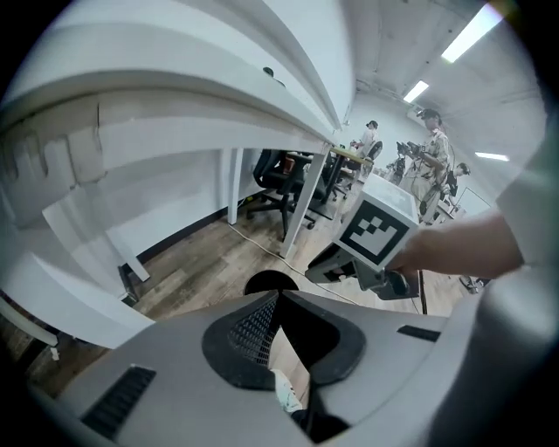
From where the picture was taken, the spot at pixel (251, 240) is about 39.1 in away.
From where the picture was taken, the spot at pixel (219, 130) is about 4.1 in away.
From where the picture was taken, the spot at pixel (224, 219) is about 43.2 in away.
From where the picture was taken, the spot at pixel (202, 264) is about 28.5 in away.
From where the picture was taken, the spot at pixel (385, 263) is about 4.4 in away.
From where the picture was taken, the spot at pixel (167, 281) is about 22.5 in away.
